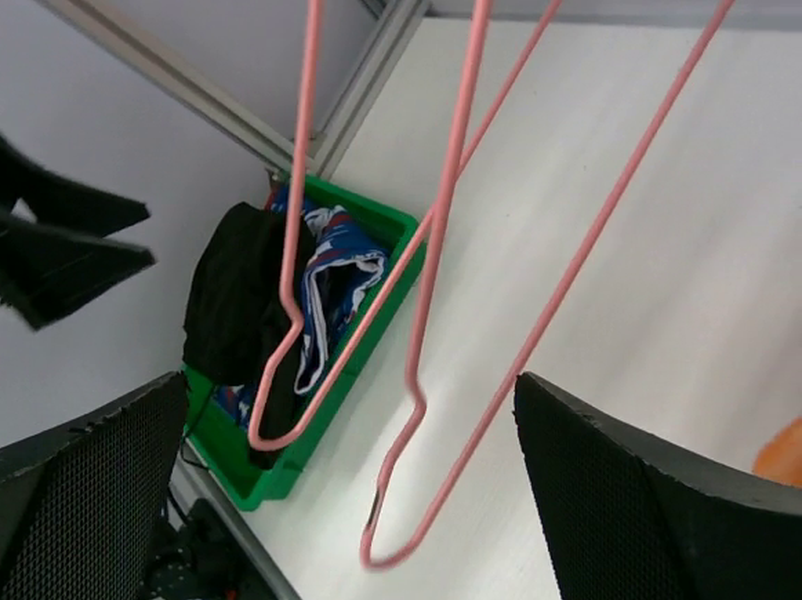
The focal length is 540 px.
If we only count the gripper's forward direction, how far is the blue cloth at (349, 262) from the fingertips? Tell me briefly.
The blue cloth at (349, 262): 31.2 cm.
